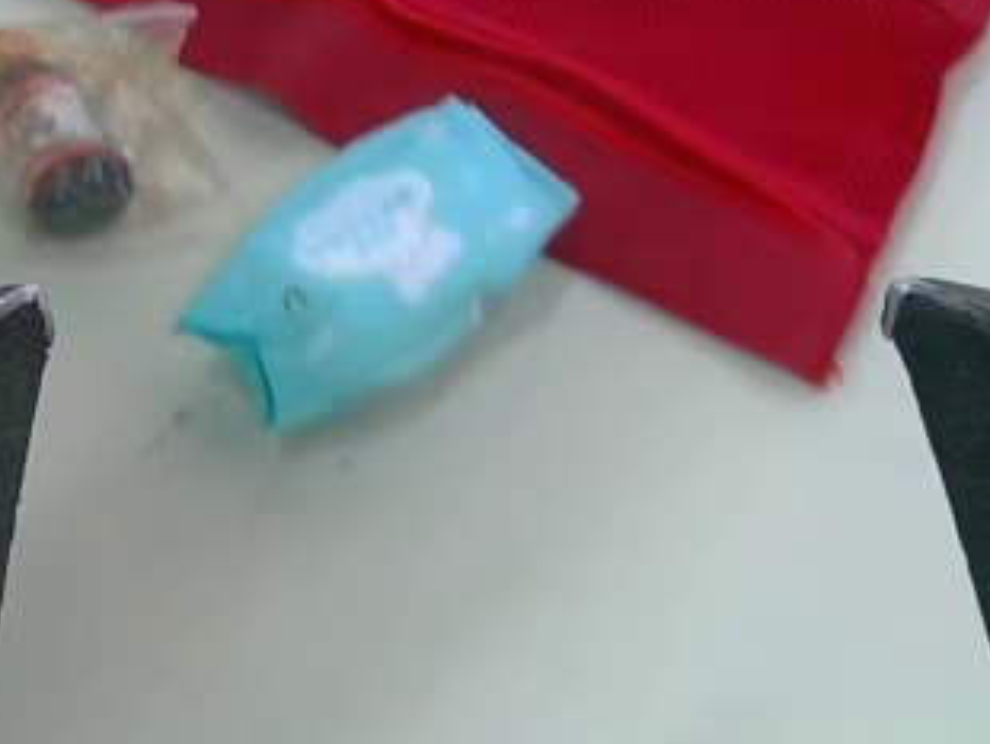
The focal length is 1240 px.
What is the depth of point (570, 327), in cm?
29.3
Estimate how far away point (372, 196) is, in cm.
28.8
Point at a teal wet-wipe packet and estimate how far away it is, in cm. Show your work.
Location: (372, 273)
Endpoints: (297, 185), (455, 343)
Apparent span = sqrt((455 - 297)^2 + (343 - 185)^2) = 223 px
Real span: about 5.1 cm
Distance = focal length * real span / apparent span = 1240 * 5.1 / 223 = 28.4 cm
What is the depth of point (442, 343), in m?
0.279
